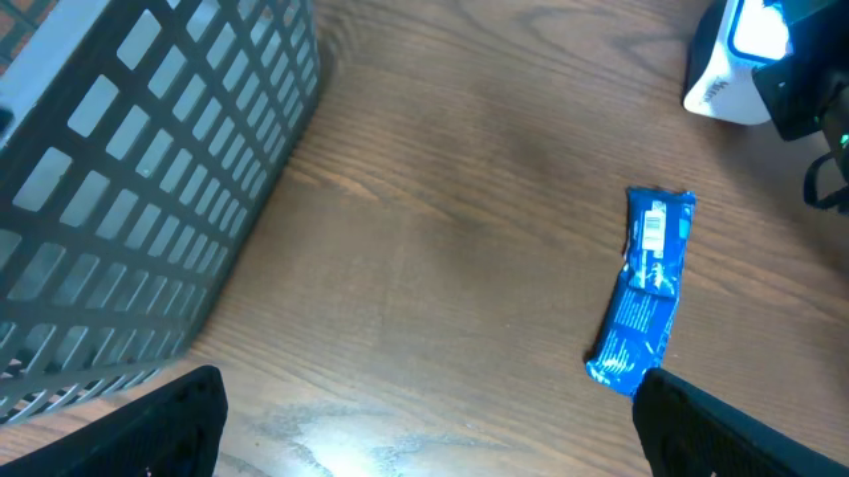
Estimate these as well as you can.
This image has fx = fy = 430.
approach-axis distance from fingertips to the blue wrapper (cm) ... 24.7
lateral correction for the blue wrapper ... right
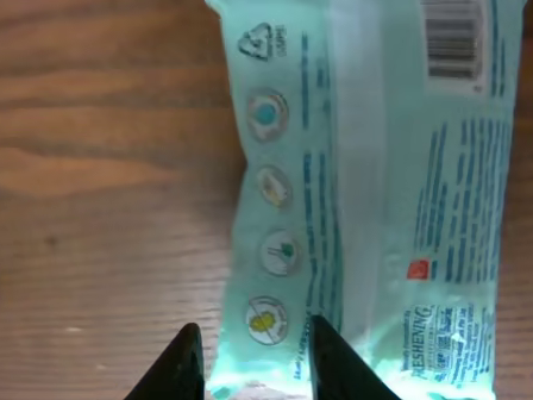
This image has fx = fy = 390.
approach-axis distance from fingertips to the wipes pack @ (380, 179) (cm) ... 1.9
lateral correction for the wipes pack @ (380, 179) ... right
